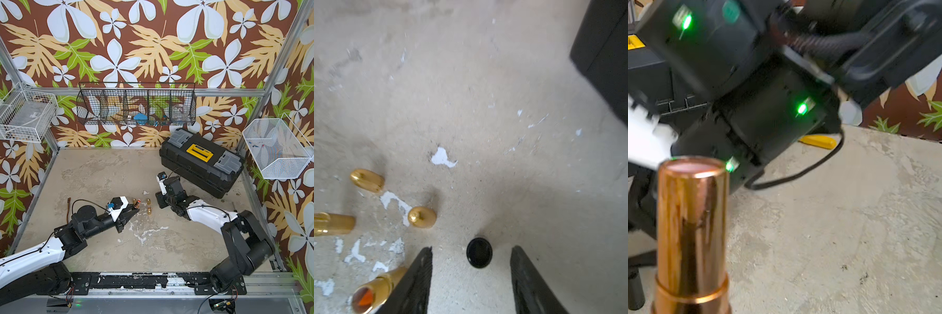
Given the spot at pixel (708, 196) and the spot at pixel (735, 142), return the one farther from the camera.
The spot at pixel (735, 142).
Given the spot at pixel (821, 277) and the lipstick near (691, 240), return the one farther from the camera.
The spot at pixel (821, 277).
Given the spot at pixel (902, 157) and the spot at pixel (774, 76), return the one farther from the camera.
The spot at pixel (902, 157).
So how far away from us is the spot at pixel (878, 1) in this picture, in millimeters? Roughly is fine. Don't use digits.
One hundred seventy-six millimetres.
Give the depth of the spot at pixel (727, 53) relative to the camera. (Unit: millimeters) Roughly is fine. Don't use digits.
One hundred sixty-eight millimetres.
